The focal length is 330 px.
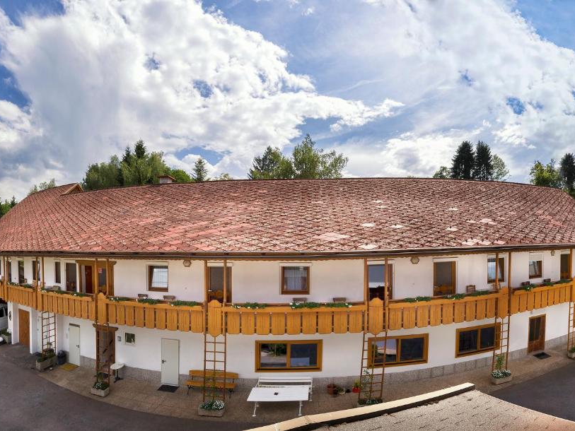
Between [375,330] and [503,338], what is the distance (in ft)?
27.2

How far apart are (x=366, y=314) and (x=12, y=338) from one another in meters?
21.5

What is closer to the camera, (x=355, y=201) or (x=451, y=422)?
(x=451, y=422)

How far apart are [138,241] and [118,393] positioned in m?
6.40

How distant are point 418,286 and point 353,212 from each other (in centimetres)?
427

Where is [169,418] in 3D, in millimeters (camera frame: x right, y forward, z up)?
(-4329, 11716, -7426)

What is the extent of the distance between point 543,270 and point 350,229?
1157cm

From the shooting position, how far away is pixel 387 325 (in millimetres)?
12450

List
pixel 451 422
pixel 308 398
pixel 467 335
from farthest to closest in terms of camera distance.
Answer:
1. pixel 467 335
2. pixel 308 398
3. pixel 451 422

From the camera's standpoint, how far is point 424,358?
14729 mm

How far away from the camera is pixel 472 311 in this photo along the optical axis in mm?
13800

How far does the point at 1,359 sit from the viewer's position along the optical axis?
55.6 feet

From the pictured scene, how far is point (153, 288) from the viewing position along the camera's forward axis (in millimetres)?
14045

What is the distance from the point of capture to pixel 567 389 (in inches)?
573

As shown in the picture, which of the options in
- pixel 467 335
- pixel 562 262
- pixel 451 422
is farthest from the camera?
pixel 562 262

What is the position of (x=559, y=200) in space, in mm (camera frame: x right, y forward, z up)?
(17539, 22931, 976)

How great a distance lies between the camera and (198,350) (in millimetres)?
13565

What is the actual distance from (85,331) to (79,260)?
359cm

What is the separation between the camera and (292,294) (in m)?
13.5

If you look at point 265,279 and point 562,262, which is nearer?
point 265,279

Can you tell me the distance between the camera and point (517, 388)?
14.4 meters

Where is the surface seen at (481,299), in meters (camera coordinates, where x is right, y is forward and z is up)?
(7.76, 13.98, -3.42)
